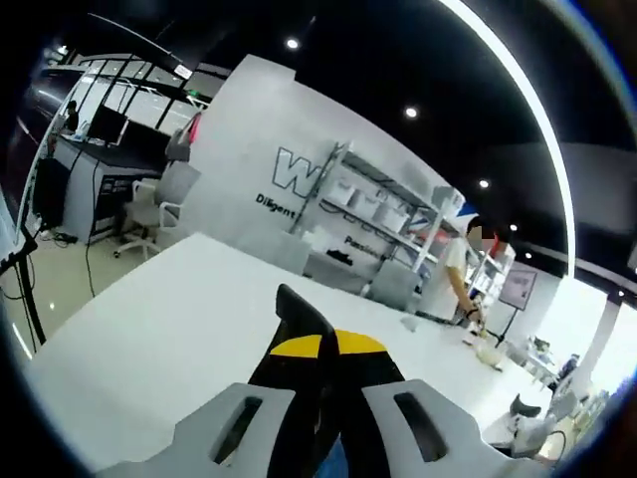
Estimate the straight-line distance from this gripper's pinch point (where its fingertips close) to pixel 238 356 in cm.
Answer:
33.4

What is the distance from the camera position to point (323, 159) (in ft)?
8.477

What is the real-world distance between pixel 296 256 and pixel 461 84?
2.453 metres

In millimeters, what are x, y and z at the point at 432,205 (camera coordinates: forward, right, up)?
(2438, 1402, 424)

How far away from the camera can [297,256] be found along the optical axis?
119.0 cm

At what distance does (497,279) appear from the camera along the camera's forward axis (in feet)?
11.181

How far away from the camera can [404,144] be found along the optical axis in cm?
283.4

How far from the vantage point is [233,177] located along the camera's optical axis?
2.286 metres

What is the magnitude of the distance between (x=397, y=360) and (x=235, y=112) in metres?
2.718

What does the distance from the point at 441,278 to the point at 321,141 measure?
2.117m

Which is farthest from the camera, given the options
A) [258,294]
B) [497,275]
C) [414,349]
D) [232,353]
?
[497,275]

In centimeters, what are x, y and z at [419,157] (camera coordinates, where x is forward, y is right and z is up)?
(294.0, 152.9, 128.4)

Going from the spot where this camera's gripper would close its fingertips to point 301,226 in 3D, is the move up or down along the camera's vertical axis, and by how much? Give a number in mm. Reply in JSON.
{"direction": "up", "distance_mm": 174}

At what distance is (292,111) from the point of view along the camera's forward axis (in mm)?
2307

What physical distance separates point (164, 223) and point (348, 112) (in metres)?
2.591

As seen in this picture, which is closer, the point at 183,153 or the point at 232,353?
the point at 232,353

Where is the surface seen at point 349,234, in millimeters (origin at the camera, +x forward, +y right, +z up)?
(2871, 361, 56)

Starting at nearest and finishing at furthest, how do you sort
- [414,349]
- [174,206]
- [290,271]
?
[414,349], [290,271], [174,206]

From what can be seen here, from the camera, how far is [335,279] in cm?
279.0

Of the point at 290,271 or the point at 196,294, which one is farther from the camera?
the point at 290,271

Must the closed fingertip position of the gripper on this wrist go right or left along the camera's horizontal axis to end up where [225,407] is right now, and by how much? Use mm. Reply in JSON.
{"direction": "left", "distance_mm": 28}

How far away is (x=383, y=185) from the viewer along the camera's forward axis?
2774mm

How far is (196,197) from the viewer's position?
7.102 feet

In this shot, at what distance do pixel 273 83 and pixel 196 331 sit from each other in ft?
9.046

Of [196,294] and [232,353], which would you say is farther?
[196,294]

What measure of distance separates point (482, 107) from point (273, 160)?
2681 mm

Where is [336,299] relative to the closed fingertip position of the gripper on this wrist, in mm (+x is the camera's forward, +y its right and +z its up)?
(834, 66, -232)
